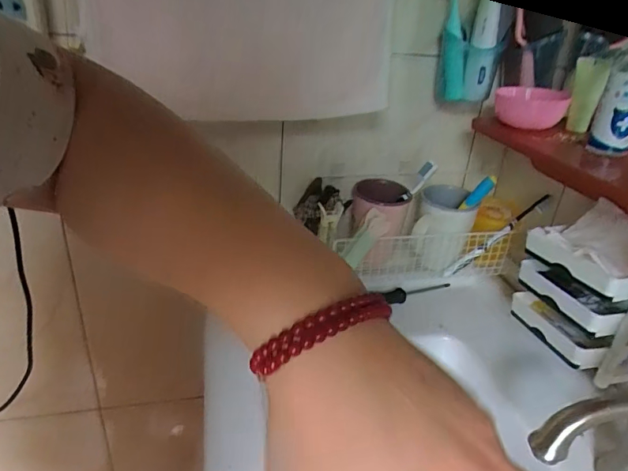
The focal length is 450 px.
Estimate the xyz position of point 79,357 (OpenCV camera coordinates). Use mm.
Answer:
(-382, 199, 732)

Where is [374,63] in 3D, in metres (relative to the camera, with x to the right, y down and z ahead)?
(0.065, -0.184, 0.481)

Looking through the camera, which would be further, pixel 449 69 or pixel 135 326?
pixel 135 326

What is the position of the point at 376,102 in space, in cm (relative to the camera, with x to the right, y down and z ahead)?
(7.2, -15.3, 51.7)

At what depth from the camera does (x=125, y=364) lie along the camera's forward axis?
74.1 cm

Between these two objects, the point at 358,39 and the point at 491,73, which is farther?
the point at 491,73

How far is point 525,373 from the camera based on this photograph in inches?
22.17

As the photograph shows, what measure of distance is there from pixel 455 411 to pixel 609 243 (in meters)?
0.420

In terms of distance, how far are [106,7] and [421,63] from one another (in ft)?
1.200

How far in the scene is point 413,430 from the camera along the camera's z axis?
0.483ft

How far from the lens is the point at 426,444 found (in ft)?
0.476

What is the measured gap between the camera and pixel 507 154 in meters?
0.650

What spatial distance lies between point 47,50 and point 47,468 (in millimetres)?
890

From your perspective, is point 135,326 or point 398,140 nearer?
point 398,140

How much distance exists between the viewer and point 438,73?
56.1cm

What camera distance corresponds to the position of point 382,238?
0.565 metres

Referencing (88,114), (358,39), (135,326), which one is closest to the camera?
(88,114)

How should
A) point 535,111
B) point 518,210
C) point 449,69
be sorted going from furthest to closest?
point 518,210 → point 449,69 → point 535,111

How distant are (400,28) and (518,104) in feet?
0.516

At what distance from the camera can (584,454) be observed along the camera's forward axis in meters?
0.463

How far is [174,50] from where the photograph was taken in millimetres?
450

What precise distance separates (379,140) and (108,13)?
0.361 m

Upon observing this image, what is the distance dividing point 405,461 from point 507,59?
1.720ft
